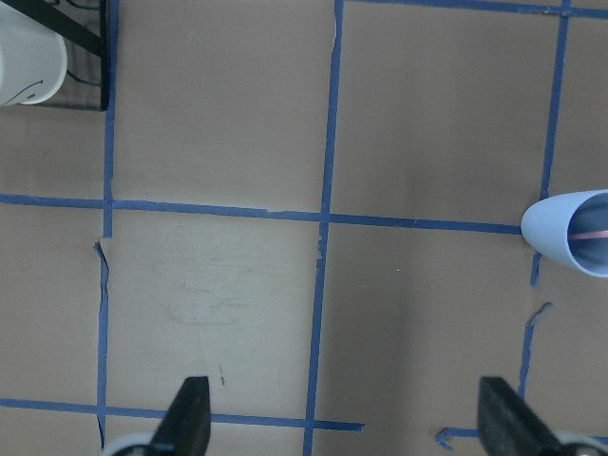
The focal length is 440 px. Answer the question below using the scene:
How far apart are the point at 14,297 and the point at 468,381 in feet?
1.711

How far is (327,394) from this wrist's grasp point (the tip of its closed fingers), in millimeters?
367

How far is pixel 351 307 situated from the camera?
494 millimetres

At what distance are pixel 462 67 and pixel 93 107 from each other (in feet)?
1.306

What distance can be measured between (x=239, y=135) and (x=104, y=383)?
32.0 centimetres

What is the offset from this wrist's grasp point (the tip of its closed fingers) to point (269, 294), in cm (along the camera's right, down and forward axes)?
(-5.4, 1.6, 33.3)

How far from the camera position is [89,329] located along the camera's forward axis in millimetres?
496

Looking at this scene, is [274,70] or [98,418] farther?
[98,418]

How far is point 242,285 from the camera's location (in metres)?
0.493

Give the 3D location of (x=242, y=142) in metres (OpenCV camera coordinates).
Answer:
(-0.069, -0.096, 0.480)

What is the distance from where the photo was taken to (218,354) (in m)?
0.499

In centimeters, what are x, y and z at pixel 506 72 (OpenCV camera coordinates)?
(21.5, -16.9, 47.3)

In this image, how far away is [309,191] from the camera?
1.589 feet

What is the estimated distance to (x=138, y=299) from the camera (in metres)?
0.494

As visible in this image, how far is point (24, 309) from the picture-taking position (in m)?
0.494

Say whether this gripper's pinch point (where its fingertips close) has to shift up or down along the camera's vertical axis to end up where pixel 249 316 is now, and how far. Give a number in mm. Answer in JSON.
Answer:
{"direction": "down", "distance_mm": 40}

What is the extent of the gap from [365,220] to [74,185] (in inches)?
12.67

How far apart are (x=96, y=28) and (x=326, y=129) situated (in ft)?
0.863

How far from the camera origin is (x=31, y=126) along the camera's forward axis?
0.478 metres

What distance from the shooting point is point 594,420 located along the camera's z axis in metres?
0.504

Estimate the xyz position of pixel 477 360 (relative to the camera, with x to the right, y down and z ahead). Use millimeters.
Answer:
(194, 148, 499)

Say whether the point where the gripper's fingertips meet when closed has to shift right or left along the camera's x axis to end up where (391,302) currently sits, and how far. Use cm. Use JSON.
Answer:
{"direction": "right", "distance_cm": 8.3}

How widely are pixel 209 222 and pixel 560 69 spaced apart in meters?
0.415
